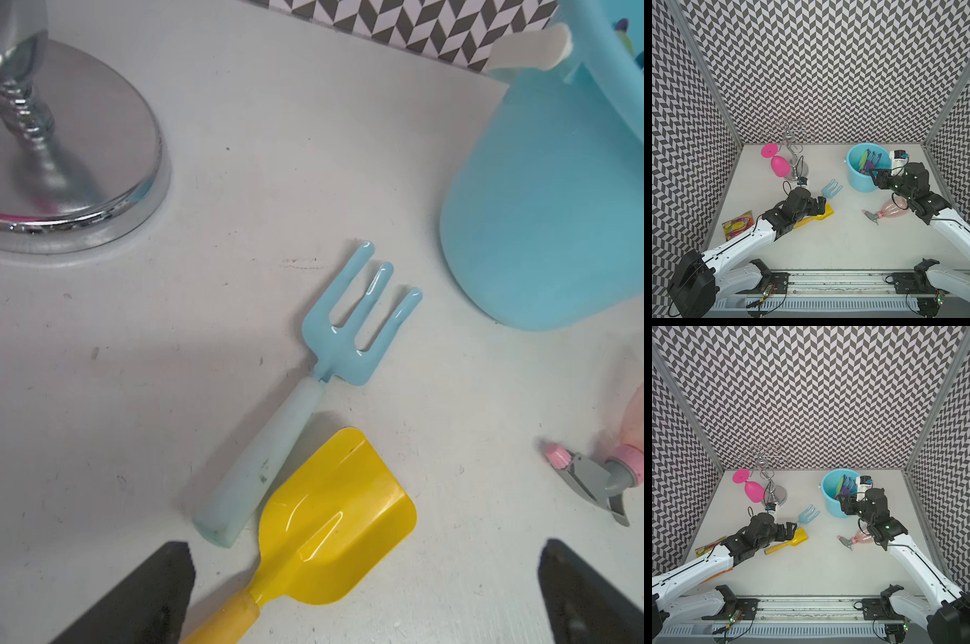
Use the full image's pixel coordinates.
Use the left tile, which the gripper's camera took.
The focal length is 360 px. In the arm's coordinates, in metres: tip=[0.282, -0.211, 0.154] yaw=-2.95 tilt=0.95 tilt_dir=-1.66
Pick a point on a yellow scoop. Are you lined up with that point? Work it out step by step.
Yellow scoop: pixel (334, 523)
Going straight down, the gripper lands at: (257, 529)
Offset right in the picture: about 0.046 m
Offset up in the picture: about 0.002 m
Picture right, in the arm's axes = (cos(yaw), sin(yaw)) = (cos(-2.95), sin(-2.95)) = (-0.982, -0.190)
Picture up, in the arm's axes = (-sin(yaw), cos(yaw)) = (0.190, -0.982)
Move = offset right * picture right + offset up * picture up = 0.046 * (-0.982, -0.190) + 0.002 * (0.190, -0.982) = (-0.045, -0.011) m
New position = tip + move = (0.282, -0.211) + (-0.045, -0.011) = (0.237, -0.222) m
Length of the move = sqrt((-0.045)^2 + (-0.011)^2) = 0.046 m
Lined up (within 0.02 m)? 0.046 >= 0.02, so no
